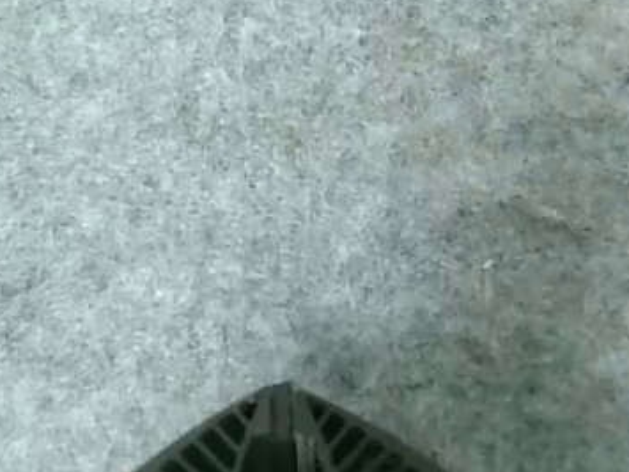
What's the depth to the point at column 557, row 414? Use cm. 15.6
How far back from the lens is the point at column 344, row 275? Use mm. 167
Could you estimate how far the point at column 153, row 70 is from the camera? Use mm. 186
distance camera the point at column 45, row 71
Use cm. 18.7
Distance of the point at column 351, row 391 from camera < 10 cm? no
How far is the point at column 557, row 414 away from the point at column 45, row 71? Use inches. 5.3
